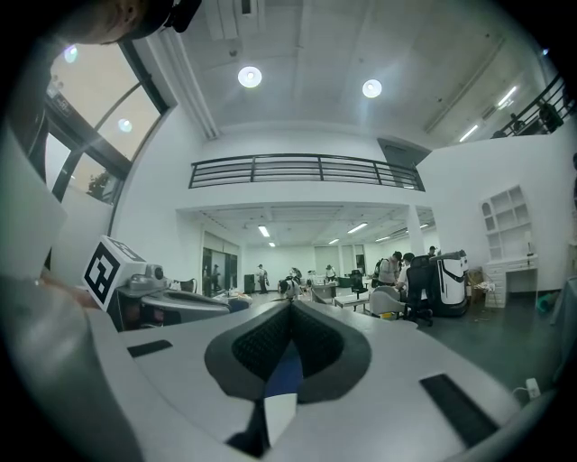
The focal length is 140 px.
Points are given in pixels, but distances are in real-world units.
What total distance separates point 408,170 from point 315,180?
3431 mm

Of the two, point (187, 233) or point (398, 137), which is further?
point (398, 137)

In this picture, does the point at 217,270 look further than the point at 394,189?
Yes

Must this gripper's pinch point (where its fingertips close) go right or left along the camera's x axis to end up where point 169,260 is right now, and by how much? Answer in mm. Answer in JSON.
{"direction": "left", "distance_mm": 2557}

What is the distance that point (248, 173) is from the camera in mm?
3001

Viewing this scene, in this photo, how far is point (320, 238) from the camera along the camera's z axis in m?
6.537

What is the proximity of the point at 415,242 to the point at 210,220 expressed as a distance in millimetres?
5854

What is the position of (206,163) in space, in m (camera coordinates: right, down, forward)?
(-2.221, -1.857, 3.067)

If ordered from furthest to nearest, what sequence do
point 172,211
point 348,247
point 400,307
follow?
point 348,247 > point 172,211 > point 400,307

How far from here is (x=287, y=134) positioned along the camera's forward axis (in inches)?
138.52

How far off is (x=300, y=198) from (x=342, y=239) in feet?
15.660

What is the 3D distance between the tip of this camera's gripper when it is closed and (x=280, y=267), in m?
6.759

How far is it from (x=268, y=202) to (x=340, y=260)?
5.563 metres

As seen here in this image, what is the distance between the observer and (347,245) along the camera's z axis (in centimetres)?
697.0

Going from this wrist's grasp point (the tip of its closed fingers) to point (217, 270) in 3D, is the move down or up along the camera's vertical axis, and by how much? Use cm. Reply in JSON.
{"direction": "down", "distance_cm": 145.6}

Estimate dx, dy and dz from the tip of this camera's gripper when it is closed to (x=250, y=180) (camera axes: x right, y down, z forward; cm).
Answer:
(-91.5, -128.2, 284.0)

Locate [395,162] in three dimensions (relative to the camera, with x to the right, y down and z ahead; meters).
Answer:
(4.800, -3.219, 4.887)

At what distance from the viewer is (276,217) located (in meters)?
4.162

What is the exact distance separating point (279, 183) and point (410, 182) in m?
4.188

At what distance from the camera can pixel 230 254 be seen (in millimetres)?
6209

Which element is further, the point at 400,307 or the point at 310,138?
the point at 310,138

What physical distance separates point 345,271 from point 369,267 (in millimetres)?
1380

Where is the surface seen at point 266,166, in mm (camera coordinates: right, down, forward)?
(-572, -1611, 3055)

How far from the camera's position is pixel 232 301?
154.4 cm

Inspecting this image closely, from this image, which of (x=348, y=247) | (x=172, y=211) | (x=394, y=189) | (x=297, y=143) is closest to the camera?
(x=172, y=211)

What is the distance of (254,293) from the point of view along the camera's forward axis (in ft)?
21.165

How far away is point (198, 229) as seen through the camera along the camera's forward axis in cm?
355.0
